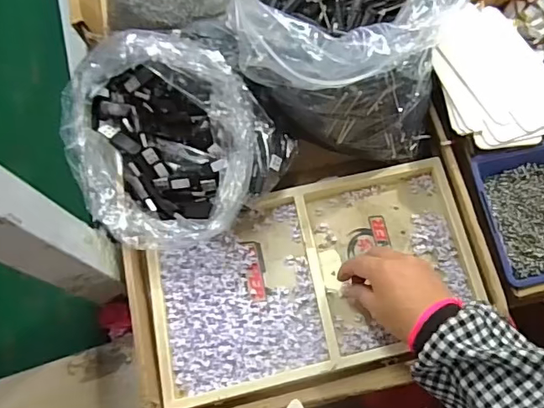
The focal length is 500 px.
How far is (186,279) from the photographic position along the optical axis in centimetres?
52.7

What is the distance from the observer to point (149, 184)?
1.788 feet

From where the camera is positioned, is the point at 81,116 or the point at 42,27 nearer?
the point at 81,116

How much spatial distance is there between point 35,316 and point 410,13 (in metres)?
0.474

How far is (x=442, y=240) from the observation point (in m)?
0.513

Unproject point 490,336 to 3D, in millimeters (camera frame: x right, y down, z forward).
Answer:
(168, 101, 355)

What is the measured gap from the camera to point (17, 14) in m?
0.731

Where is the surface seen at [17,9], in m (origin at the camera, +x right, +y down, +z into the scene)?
(-0.318, -0.249, 0.735)

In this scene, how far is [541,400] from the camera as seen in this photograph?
31.0 cm

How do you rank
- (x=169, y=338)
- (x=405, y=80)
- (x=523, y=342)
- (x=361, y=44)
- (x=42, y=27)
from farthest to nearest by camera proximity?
(x=42, y=27), (x=169, y=338), (x=405, y=80), (x=361, y=44), (x=523, y=342)

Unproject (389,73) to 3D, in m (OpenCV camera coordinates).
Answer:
(0.106, -0.115, 0.435)

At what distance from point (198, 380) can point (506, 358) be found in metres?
0.292

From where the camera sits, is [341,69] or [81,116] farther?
[81,116]

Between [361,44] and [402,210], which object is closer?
[361,44]

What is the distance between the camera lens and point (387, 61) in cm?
41.6

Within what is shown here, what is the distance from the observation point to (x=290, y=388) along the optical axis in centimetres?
48.2

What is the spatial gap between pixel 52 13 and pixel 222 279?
442 mm

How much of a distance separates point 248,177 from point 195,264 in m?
0.109

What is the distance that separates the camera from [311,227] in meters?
0.541

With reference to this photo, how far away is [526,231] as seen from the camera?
18.97 inches

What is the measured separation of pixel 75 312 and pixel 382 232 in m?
0.322

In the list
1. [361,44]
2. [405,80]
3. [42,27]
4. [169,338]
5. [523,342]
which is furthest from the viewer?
[42,27]

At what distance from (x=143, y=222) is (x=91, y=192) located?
5.4 centimetres
